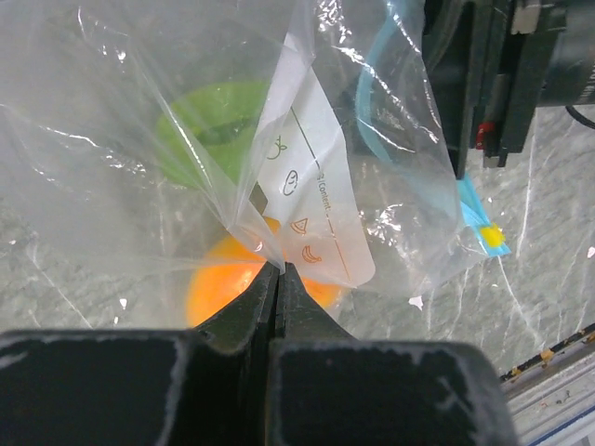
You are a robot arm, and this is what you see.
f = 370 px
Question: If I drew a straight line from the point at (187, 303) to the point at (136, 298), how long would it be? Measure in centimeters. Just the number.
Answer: 3

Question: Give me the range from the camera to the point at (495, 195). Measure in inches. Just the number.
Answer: 11

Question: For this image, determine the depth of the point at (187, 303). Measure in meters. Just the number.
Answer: 0.24

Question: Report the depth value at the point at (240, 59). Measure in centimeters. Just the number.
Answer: 22

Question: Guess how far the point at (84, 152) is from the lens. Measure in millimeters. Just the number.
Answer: 213

